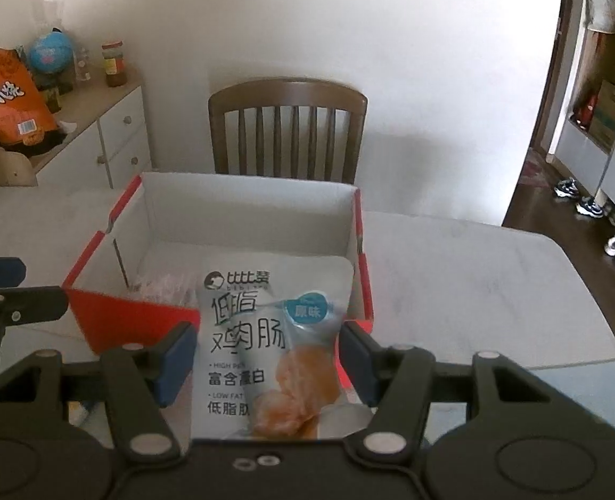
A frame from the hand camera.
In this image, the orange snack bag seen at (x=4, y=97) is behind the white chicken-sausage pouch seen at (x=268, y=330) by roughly 39.7 centimeters.
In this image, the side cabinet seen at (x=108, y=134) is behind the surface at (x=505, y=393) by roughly 83.0 centimeters.
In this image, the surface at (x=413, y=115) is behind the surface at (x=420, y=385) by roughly 107.2 centimeters.
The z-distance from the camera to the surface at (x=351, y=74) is 108.0 centimeters.
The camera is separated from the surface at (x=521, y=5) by 88.8 centimeters.
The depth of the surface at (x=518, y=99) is 108.4 centimeters.
